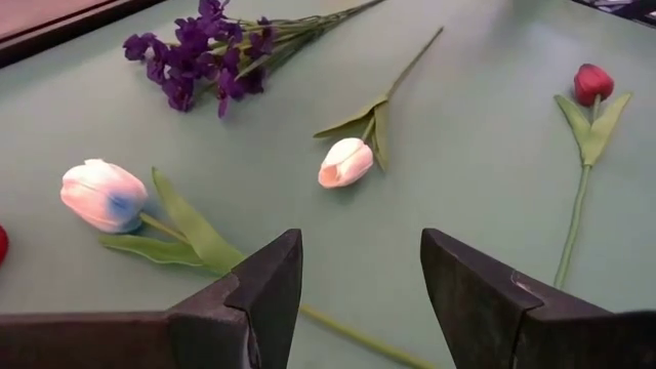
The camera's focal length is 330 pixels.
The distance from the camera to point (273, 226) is 218 millimeters.
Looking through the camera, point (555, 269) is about 233 millimeters away.
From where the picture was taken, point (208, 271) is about 191 millimeters away.
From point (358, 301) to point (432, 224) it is 82 millimeters.
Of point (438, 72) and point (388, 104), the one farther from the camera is point (438, 72).
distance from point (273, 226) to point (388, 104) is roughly 176 millimeters
